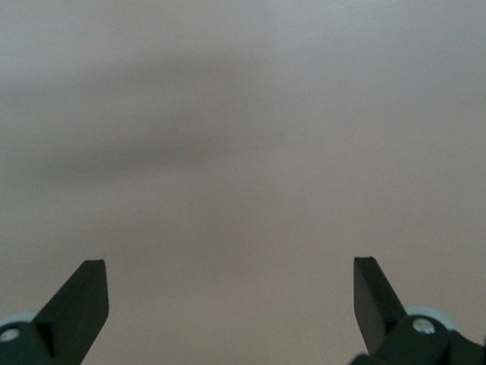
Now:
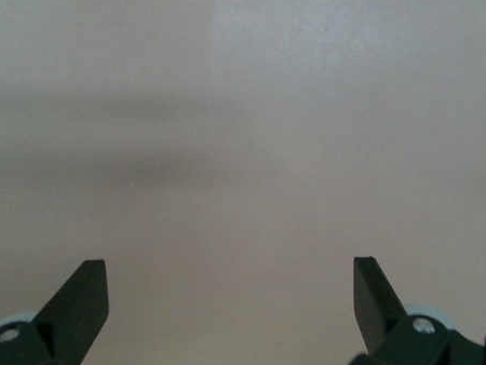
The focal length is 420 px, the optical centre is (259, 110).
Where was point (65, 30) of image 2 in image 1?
[134, 83]
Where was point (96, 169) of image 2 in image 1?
[186, 205]
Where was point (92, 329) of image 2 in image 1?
on the gripper
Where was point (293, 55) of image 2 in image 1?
[357, 66]
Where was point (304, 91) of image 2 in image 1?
[373, 99]
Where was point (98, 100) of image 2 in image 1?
[177, 142]
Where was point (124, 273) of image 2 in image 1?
[229, 294]
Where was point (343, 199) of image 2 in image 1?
[427, 195]
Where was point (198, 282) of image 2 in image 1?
[298, 292]
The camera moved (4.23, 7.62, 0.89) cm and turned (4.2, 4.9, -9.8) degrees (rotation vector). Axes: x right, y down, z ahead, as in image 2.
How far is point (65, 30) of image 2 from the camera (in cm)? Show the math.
In image 1: (134, 83)
Lens distortion: small
With the camera's turn undone = (134, 83) rotated by (-4.2, -4.9, 9.8) degrees = (99, 89)
Parallax in y = 89 − 30 = 59 px
Pixels from centre = 89 − 110 = -21 px
Depth = (focal length × move down − pixels from centre × move ahead) / parallax = (420 × 7.62 − (-21) × 0.89) / 59 = (3200.4 − (-18.69)) / 59 = 3219.09 / 59 = 54.6 cm
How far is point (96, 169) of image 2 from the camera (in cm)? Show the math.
In image 1: (186, 205)
Lens distortion: small
With the camera's turn undone = (186, 205) rotated by (-4.2, -4.9, 9.8) degrees = (128, 223)
Parallax in y = 223 − 169 = 54 px
Pixels from centre = 223 − 110 = 113 px
Depth = (focal length × move down − pixels from centre × move ahead) / parallax = (420 × 7.62 − 113 × 0.89) / 54 = (3200.4 − 100.57) / 54 = 3099.83 / 54 = 57.4 cm
